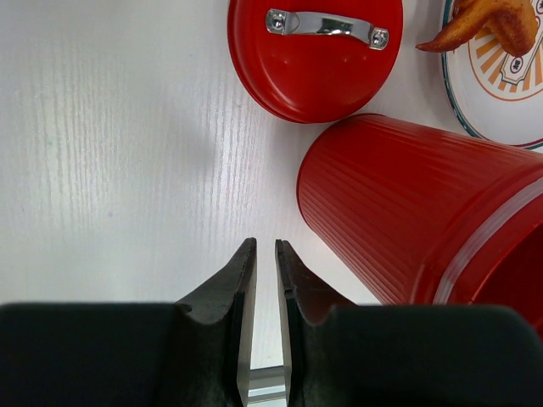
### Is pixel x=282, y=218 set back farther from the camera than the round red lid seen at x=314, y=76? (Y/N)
Y

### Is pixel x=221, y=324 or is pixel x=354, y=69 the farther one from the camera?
pixel x=354, y=69

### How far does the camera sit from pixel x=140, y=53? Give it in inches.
7

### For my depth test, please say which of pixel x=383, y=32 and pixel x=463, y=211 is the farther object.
pixel x=383, y=32

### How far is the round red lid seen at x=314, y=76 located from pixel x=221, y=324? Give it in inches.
7

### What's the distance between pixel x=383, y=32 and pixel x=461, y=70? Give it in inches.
3

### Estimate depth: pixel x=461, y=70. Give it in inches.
9

